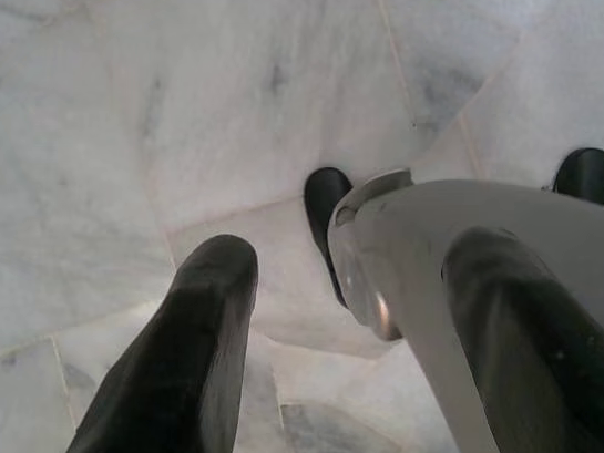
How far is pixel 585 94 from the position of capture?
1.833 feet

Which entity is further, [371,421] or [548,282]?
[371,421]

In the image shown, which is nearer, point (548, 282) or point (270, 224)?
point (548, 282)

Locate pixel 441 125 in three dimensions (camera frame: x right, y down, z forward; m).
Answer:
(0.184, -0.132, 0.577)

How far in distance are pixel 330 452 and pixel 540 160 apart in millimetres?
509

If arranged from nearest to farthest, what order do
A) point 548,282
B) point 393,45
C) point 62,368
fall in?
1. point 548,282
2. point 393,45
3. point 62,368

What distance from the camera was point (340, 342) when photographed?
62.3 cm

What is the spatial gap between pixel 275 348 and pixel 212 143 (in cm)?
29.9

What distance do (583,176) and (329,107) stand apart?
341mm

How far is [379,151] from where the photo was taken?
58.7 centimetres

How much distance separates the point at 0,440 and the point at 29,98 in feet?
1.691

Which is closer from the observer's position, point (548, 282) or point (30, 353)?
point (548, 282)

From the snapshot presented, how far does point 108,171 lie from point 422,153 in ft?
1.404

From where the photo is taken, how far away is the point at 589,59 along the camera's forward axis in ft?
1.817

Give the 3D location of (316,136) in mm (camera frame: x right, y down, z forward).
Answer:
(20, -118, 590)

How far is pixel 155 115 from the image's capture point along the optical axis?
60.1 centimetres

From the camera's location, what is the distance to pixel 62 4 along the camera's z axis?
58.4 centimetres

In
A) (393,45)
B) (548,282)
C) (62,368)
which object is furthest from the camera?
(62,368)

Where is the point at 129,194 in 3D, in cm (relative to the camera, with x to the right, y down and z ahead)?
(-23.8, -4.4, 62.0)

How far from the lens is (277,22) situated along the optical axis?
0.571 m

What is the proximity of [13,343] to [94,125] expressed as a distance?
1.136 feet

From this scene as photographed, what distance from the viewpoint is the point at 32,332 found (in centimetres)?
65.5

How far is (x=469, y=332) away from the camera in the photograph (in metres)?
0.087
